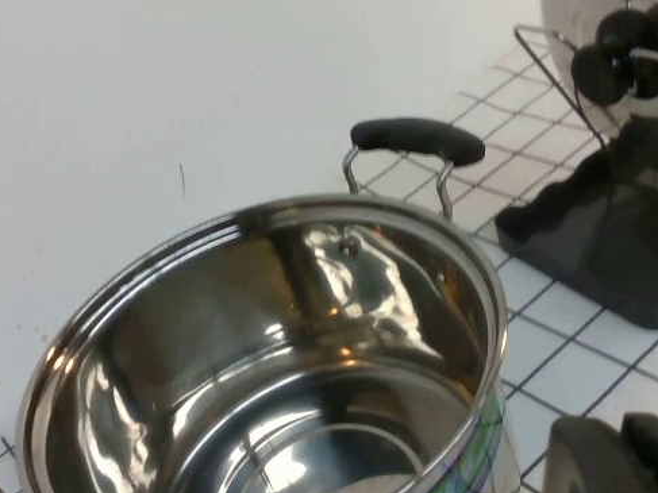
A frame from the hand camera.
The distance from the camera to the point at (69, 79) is 53.0 cm.
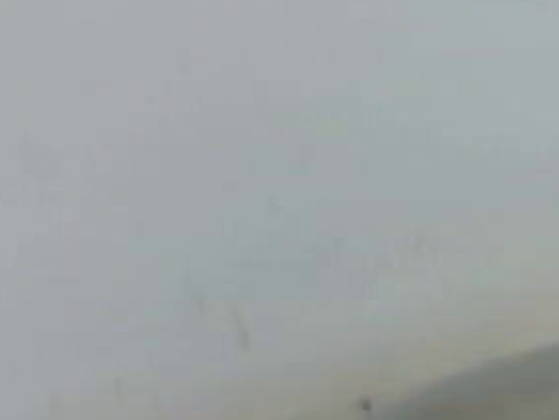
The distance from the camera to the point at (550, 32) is 32.5 cm.
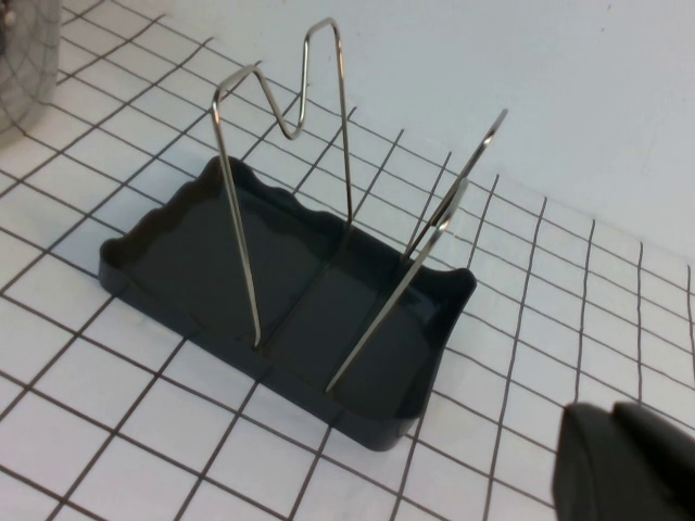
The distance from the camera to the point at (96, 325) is 36.8 cm.
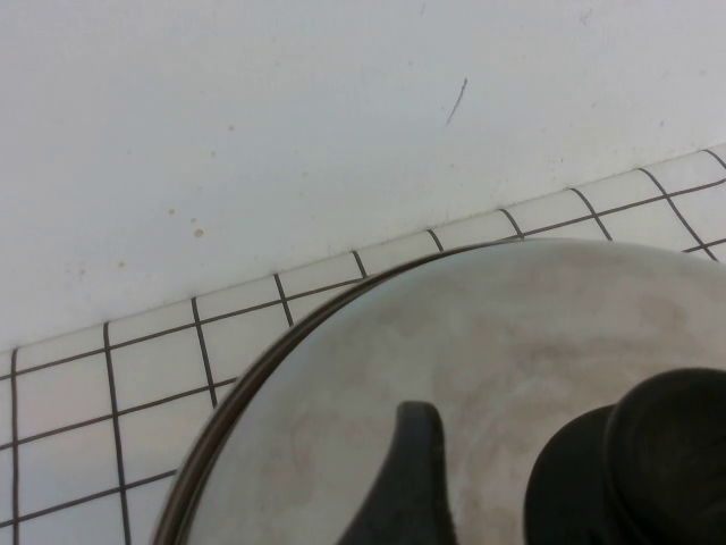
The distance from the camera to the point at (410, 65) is 33.2 cm.
